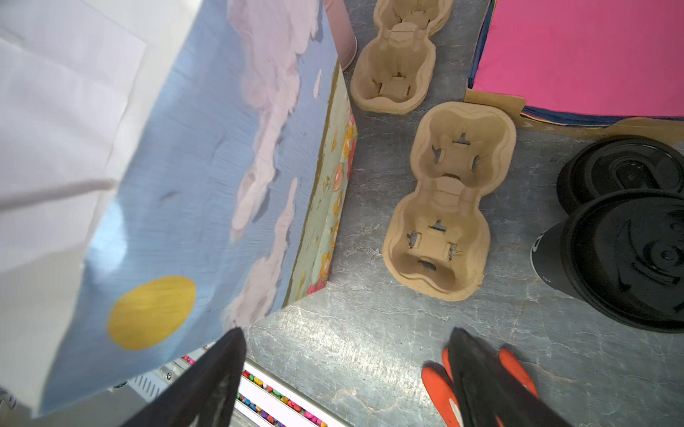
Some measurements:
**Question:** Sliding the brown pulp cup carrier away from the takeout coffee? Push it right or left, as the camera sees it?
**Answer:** Left

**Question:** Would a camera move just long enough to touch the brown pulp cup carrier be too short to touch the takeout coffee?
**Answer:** No

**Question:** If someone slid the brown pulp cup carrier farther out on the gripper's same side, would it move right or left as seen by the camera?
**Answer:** Right

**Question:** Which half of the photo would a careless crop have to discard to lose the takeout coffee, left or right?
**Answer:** Right

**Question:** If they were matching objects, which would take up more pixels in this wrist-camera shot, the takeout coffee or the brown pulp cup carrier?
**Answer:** The takeout coffee

